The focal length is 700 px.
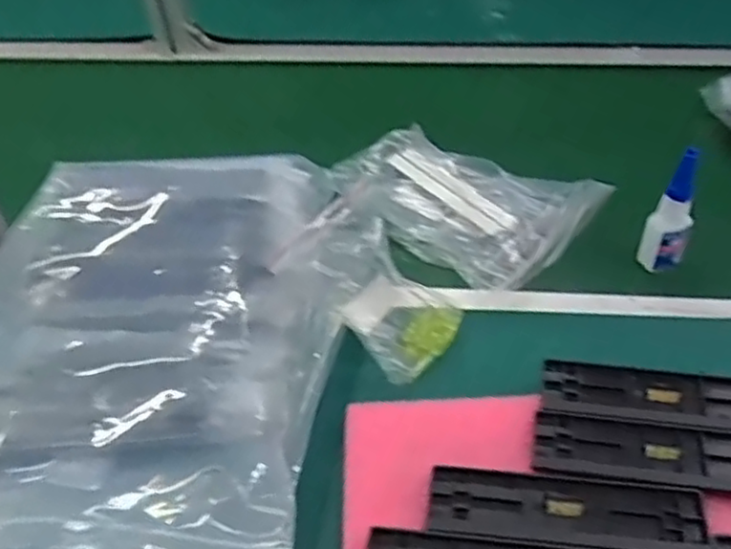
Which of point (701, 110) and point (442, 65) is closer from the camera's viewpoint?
point (701, 110)

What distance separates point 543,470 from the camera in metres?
0.420

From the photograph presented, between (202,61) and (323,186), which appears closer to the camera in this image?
(323,186)

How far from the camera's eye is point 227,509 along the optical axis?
374 mm

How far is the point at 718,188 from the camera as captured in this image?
2.090 ft

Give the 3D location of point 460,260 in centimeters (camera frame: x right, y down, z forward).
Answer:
(8.0, -1.2, 58.8)

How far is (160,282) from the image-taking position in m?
0.509

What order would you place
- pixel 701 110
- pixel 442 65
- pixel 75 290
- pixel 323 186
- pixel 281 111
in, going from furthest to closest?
1. pixel 281 111
2. pixel 442 65
3. pixel 701 110
4. pixel 323 186
5. pixel 75 290

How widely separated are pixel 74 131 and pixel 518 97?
58.6 cm

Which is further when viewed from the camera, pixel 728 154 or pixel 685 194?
pixel 728 154

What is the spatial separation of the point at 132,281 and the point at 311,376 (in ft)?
0.491

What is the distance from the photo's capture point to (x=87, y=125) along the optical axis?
37.67 inches

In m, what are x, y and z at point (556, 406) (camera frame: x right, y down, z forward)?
(0.125, 0.086, 0.448)

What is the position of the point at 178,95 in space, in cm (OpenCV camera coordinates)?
(-24.1, -23.2, 92.3)

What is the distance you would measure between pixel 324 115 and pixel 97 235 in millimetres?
465

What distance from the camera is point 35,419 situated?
47.5 cm

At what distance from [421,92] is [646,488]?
23.07 inches

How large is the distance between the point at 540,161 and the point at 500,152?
0.053m

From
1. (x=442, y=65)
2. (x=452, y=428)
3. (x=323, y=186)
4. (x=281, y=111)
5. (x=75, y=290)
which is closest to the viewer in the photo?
(x=452, y=428)

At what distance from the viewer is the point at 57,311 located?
1.714 ft

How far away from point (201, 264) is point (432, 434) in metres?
0.202

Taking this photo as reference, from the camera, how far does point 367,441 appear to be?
0.453 meters

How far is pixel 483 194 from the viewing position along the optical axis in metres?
0.621
